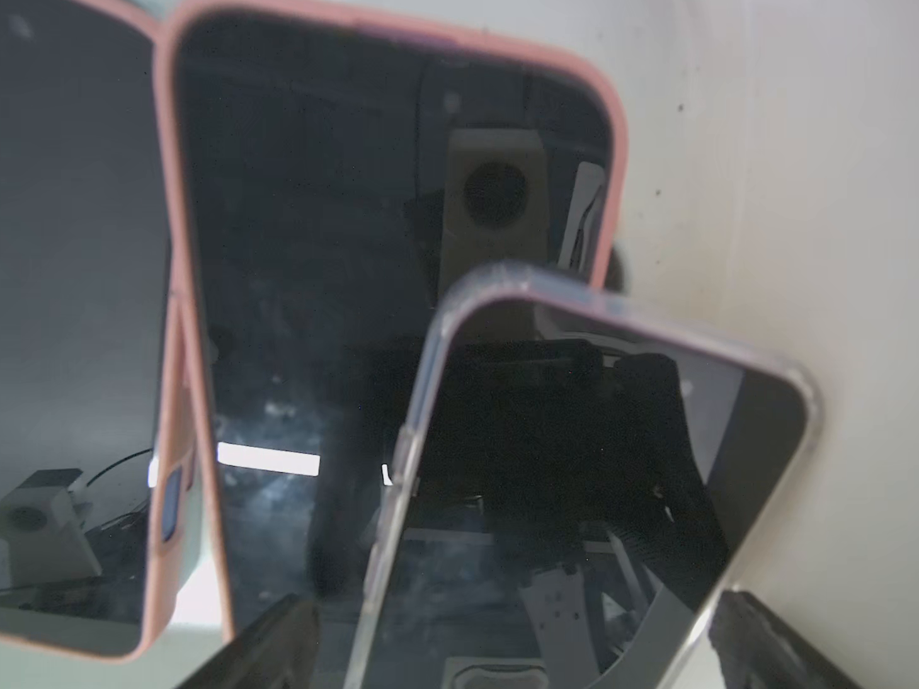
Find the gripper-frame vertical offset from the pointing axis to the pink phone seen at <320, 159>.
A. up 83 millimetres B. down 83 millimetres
A.
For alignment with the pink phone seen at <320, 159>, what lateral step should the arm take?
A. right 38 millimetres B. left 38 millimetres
B.
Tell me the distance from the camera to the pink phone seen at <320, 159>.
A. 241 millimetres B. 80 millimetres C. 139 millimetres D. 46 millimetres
B.
